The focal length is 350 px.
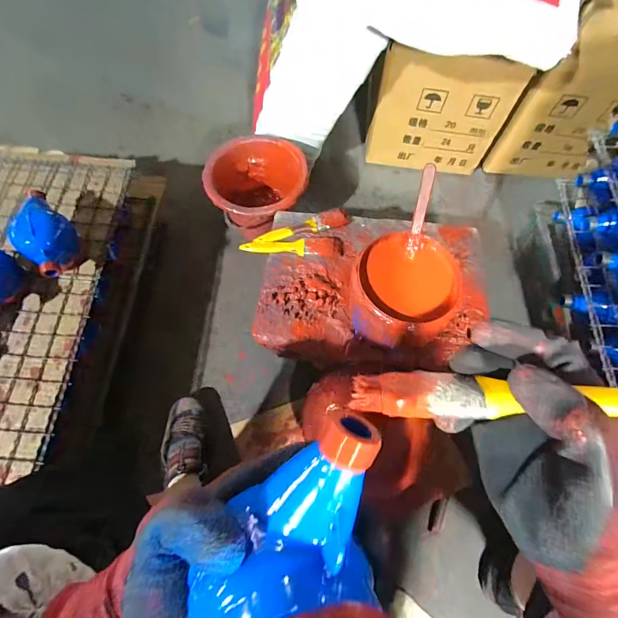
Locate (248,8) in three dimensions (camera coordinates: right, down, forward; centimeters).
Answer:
(-19.2, -94.5, 111.2)

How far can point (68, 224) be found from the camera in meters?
0.57

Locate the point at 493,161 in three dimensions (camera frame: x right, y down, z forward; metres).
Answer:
(0.481, -0.385, 0.921)

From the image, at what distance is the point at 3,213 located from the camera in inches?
24.76

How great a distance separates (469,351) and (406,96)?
0.77 metres

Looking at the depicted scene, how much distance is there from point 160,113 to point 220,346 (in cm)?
73.7

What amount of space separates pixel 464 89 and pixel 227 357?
0.75 m

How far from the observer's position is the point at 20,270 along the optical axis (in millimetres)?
557

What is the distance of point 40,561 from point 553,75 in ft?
3.39

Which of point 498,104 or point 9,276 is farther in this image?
point 498,104

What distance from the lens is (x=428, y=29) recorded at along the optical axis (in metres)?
0.56

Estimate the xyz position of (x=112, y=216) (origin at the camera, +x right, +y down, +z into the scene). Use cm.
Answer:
(-35.5, -16.7, 64.0)

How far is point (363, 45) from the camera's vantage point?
61.2cm

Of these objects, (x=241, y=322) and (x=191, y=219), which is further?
(x=191, y=219)

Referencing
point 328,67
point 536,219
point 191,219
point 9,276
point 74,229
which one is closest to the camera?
point 9,276

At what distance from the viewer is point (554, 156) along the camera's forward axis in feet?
2.90

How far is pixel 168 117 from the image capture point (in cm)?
102.9

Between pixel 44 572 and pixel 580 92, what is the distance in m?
1.08

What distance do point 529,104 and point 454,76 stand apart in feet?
0.64

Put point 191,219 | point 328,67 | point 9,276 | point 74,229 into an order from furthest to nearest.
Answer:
1. point 191,219
2. point 328,67
3. point 74,229
4. point 9,276

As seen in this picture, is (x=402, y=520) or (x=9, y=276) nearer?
(x=9, y=276)

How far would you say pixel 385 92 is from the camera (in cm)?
77.5

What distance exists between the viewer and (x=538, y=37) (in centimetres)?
54.0
